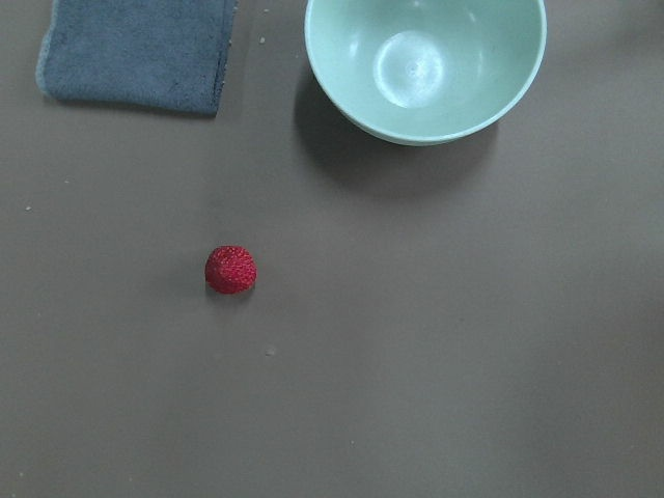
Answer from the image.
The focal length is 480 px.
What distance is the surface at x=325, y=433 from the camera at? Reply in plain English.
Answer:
The depth is 30.3cm.
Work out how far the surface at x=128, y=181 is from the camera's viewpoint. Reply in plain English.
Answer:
About 32.4cm from the camera.
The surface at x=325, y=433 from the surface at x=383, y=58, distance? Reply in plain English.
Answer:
Around 24.7cm, point to point.
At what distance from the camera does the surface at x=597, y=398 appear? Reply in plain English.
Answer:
It's 29.9cm away.
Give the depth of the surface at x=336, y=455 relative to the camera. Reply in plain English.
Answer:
About 30.2cm from the camera.
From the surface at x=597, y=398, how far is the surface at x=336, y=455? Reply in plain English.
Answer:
roughly 16.7cm
